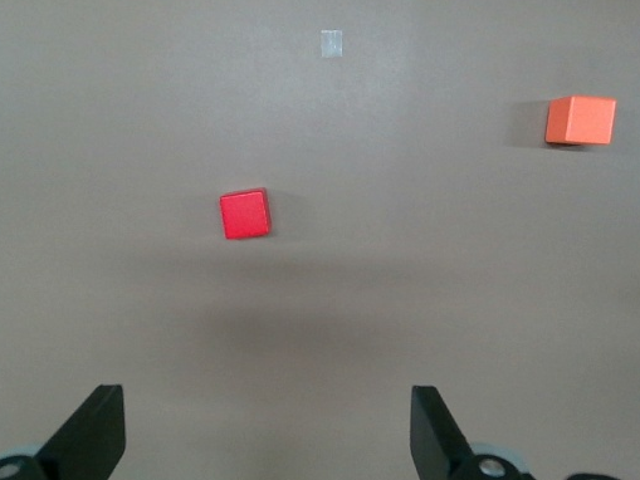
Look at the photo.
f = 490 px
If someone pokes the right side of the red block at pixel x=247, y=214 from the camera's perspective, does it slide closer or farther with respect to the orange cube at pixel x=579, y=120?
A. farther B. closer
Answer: A
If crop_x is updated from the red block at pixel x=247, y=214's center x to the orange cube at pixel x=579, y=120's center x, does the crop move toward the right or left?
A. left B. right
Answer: B
